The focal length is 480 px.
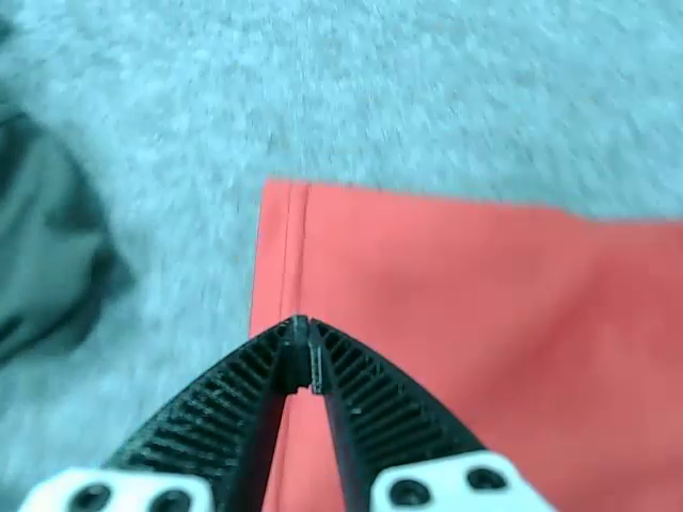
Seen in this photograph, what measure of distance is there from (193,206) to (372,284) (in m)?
0.082

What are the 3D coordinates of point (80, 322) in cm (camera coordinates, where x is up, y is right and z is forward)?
(-2.8, -9.7, 19.1)

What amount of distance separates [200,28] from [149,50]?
0.081ft

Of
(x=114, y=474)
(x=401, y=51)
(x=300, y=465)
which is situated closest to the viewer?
(x=114, y=474)

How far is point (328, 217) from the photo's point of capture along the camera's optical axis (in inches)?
7.81

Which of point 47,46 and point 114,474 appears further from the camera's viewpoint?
point 47,46

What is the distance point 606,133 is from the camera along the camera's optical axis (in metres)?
0.214

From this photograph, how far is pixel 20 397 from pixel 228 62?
0.161m

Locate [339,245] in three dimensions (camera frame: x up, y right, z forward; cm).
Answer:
(0.2, 0.5, 19.6)

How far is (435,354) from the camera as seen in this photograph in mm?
183

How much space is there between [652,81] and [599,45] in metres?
0.029

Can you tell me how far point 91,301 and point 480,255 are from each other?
157mm

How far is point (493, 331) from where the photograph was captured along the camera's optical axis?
7.41 inches

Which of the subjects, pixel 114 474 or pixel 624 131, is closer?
pixel 114 474

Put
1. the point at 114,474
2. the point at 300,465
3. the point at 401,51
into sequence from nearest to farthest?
the point at 114,474 < the point at 300,465 < the point at 401,51

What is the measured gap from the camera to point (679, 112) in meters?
0.214

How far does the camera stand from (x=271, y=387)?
4.07 inches

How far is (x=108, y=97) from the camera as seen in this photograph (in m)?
0.214

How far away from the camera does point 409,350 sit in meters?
0.183

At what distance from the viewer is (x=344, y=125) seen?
0.708 feet

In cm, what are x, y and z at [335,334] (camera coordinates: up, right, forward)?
(-2.0, 0.2, 11.8)

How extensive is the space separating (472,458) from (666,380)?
15.4 centimetres
